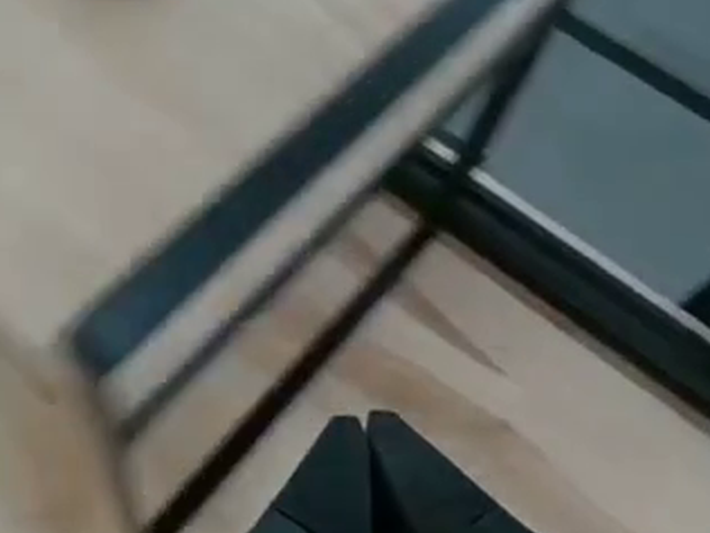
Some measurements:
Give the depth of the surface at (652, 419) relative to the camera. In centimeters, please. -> 32.6
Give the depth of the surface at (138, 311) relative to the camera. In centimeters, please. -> 12.8
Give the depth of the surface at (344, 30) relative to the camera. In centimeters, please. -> 19.7
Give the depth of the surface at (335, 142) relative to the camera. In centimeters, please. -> 16.3
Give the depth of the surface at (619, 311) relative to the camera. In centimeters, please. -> 34.1
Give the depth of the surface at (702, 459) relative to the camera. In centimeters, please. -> 32.0
